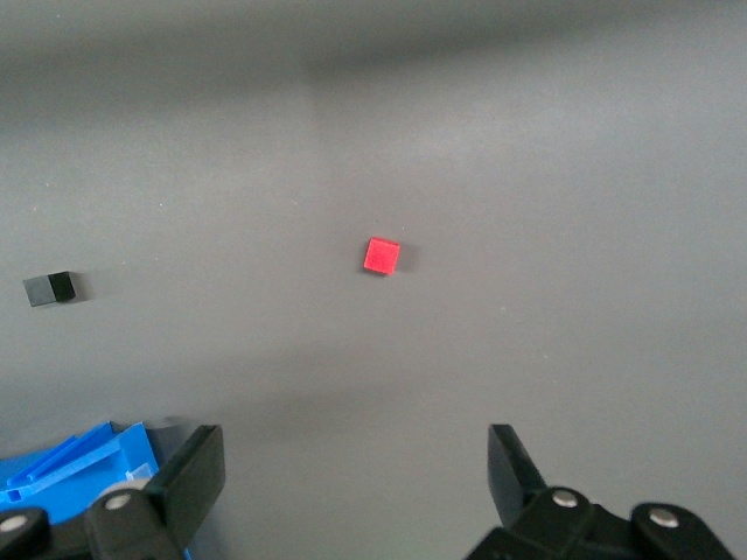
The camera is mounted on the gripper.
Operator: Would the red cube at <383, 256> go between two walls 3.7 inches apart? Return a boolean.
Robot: true
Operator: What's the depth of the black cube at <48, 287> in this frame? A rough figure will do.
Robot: Approximately 23 inches.
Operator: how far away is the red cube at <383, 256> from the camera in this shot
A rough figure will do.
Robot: The depth is 22 inches.
